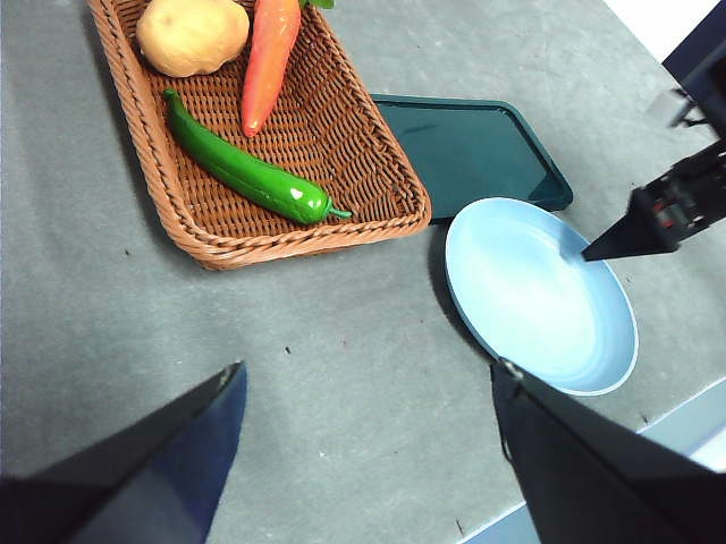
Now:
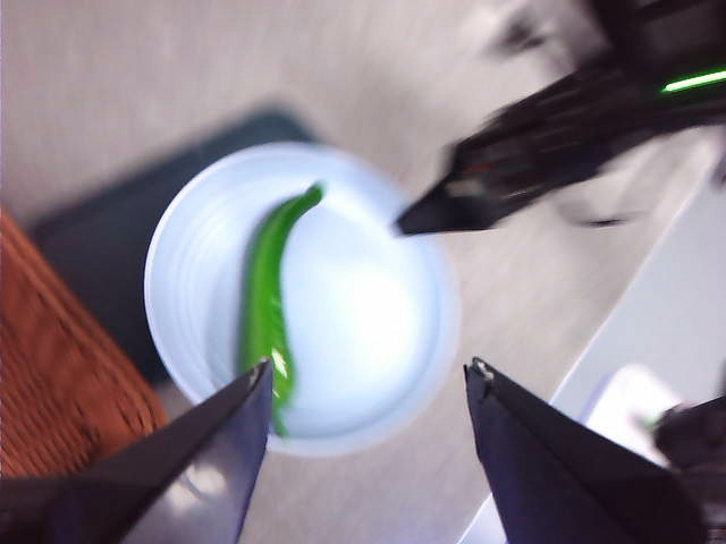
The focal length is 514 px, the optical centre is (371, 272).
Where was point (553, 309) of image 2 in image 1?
[702, 331]
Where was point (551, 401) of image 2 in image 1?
[693, 396]
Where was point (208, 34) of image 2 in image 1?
[469, 42]
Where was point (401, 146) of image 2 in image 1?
[593, 166]
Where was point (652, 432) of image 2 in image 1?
out of view
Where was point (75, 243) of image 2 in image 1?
hidden
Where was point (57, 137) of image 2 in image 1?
[362, 54]
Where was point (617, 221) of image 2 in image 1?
out of view
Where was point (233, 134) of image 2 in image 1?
[475, 103]
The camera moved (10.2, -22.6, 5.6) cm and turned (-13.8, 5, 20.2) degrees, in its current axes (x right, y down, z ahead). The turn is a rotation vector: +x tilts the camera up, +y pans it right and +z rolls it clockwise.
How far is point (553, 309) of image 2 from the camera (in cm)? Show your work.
In image 1: (702, 331)
Lens distortion: small
With the camera's turn undone = (702, 331) rotated by (13.8, -5, -20.2) degrees = (629, 101)
Parallax in y = 101 - 309 = -208 px
Pixels from centre = 101 - 272 = -171 px
Depth = (focal length * move down - pixels from centre * move ahead) / parallax = (514 * (-22.6) - (-171) * 5.6) / (-208) = (-11616.4 - (-957.6)) / (-208) = -10658.8 / (-208) = 51.2 cm
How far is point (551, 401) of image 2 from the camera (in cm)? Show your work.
In image 1: (693, 396)
Lens distortion: small
With the camera's turn undone = (693, 396) rotated by (13.8, -5, -20.2) degrees = (634, 165)
Parallax in y = 165 - 401 = -236 px
Pixels from centre = 165 - 272 = -107 px
Depth = (focal length * move down - pixels from centre * move ahead) / parallax = (514 * (-22.6) - (-107) * 5.6) / (-236) = (-11616.4 - (-599.2)) / (-236) = -11017.2 / (-236) = 46.7 cm
